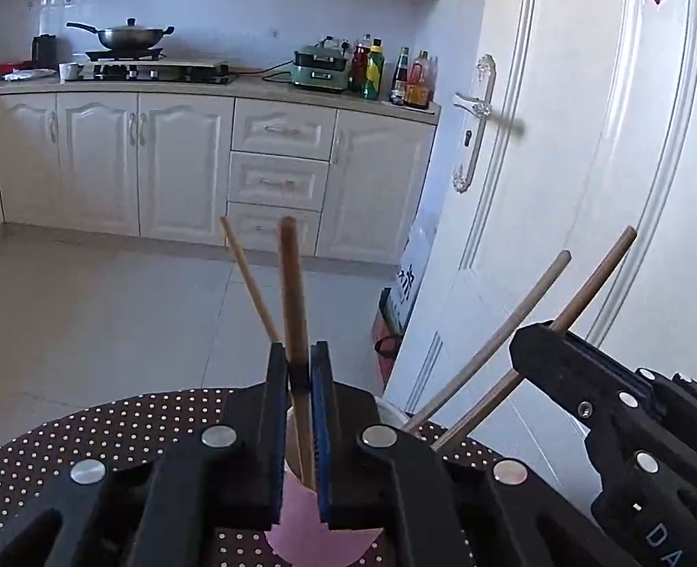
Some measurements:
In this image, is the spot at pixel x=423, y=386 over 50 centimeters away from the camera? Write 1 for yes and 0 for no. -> 1
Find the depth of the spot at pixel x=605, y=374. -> Approximately 10.8 centimeters.
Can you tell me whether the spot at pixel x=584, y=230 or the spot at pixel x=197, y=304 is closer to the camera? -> It looks like the spot at pixel x=584, y=230 is nearer.
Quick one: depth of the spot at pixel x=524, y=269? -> About 58.6 centimeters.
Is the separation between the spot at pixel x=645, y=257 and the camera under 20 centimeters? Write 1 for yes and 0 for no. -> 0
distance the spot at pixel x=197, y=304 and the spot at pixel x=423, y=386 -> They're about 98.8 centimeters apart.
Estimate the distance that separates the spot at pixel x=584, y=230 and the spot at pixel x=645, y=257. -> Straight line: 10.2 centimeters.
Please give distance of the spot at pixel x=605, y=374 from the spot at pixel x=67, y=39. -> Looks like 247.6 centimeters.
